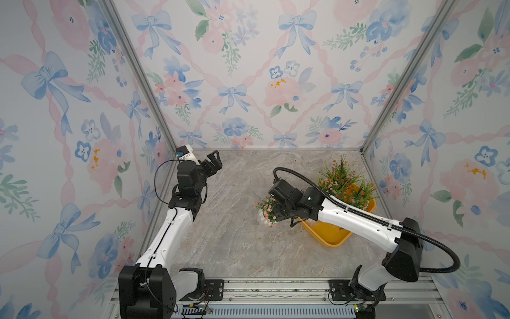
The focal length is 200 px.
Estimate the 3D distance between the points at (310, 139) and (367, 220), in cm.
81.7
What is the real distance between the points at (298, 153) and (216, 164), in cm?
63.8
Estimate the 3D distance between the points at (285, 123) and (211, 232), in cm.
69.6
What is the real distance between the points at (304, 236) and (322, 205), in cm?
43.0
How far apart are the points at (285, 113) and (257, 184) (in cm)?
41.3
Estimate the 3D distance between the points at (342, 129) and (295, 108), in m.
0.32
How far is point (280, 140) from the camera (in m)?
1.22
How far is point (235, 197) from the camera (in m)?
1.02
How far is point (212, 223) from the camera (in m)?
0.93
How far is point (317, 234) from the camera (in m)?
0.82
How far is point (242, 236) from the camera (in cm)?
89.0
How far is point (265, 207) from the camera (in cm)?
69.5
